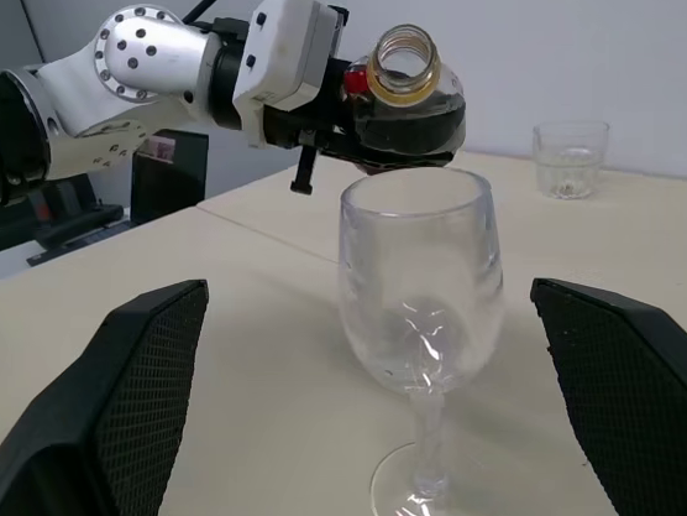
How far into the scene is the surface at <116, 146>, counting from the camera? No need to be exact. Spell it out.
two hundred ninety-five millimetres
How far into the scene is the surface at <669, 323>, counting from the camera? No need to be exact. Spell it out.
seventy-six millimetres
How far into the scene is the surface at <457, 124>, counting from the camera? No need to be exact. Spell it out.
two hundred forty-three millimetres
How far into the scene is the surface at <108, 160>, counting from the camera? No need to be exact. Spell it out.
two hundred ninety-nine millimetres
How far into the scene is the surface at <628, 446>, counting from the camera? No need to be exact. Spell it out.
seventy-five millimetres
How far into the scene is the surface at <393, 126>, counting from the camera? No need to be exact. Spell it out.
two hundred thirty-three millimetres
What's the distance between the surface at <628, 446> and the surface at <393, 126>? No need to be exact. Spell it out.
one hundred eighty-three millimetres
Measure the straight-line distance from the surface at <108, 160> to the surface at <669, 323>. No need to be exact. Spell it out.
three hundred seven millimetres
